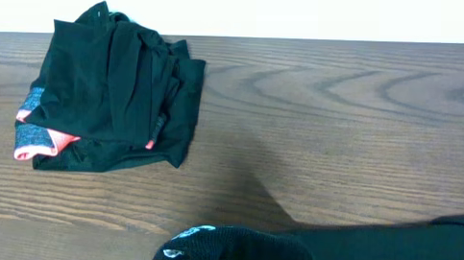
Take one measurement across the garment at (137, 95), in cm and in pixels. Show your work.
Actual size ≈ 22.5 cm
Edges: (35, 80), (198, 104)
Apparent size = √((198 - 35)² + (104 - 80)²) = 165 px
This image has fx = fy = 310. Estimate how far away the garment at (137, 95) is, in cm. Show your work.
Distance = focal length · actual size / apparent size = 310 · 22.5 / 165 = 42.3 cm
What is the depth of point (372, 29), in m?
0.497
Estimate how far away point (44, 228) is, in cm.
43.4
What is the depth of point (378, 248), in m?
0.375
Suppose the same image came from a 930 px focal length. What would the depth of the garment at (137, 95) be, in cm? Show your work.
Distance = focal length · actual size / apparent size = 930 · 22.5 / 165 = 126.8 cm
